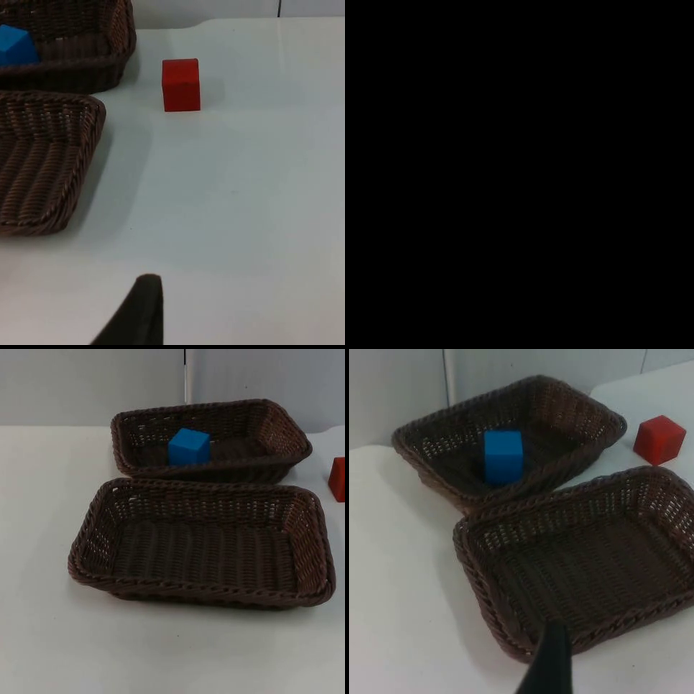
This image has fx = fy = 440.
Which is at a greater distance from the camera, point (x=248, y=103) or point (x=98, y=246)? point (x=248, y=103)
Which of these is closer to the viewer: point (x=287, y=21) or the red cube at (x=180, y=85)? red cube at (x=180, y=85)
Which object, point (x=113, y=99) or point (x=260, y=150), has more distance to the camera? point (x=113, y=99)
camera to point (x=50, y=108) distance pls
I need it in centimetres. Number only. 53.4
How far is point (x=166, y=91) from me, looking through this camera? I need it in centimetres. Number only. 56.8
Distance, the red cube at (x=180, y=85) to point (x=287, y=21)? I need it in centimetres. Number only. 27.1
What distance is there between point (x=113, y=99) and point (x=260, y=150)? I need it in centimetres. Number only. 22.3
